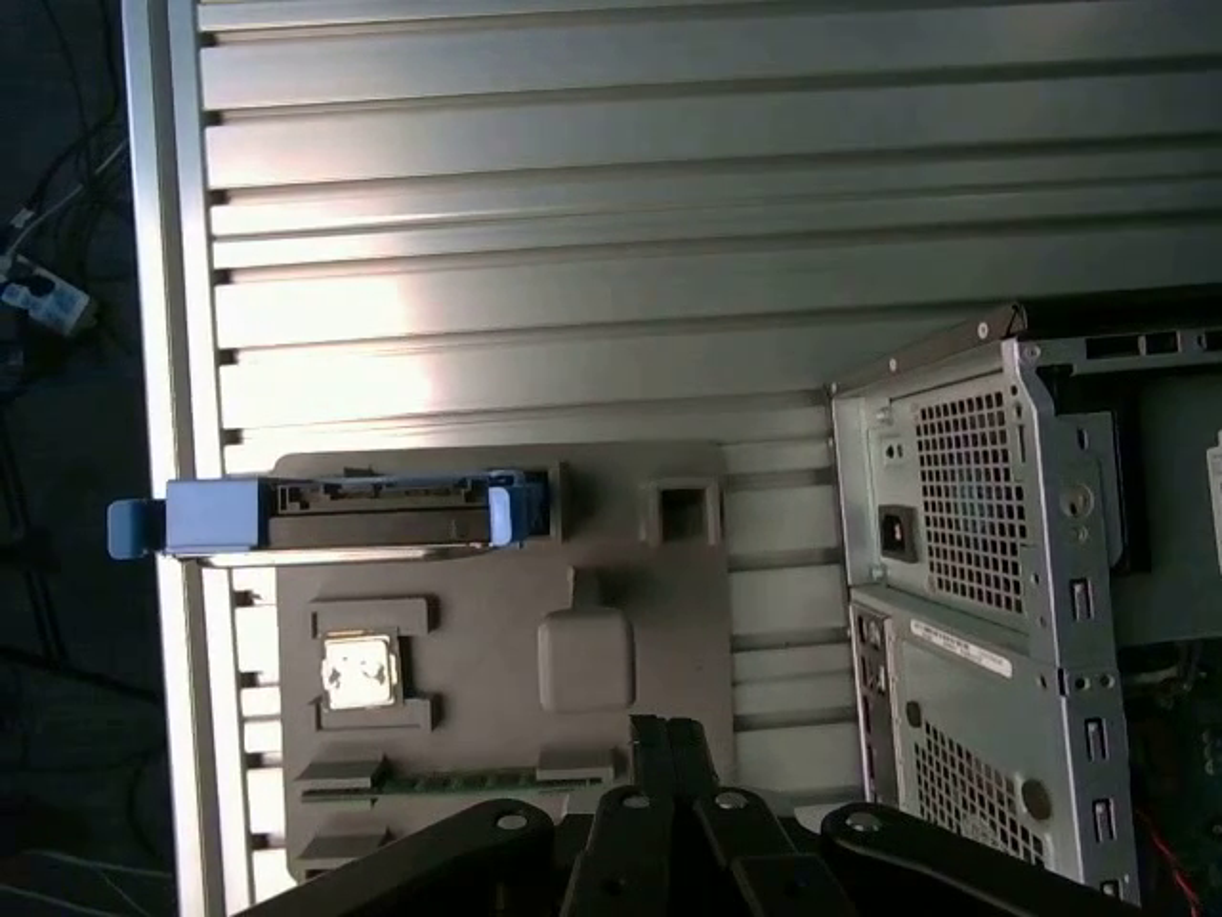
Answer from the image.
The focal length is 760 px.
Cutting away the image from the top down, is the raised grey block at pixel (583, 660) gone before the disk? no
Splitting the photo down the middle, which half would be safe to throw away if the disk is needed, left or right? right
For a person standing where the camera is and facing the same way, which hand, left or right, is nearer to the disk? left
A scanner reads this picture one horizontal line at a time, beginning with the top line. Which of the raised grey block at pixel (583, 660) or the disk does it reach first? the disk
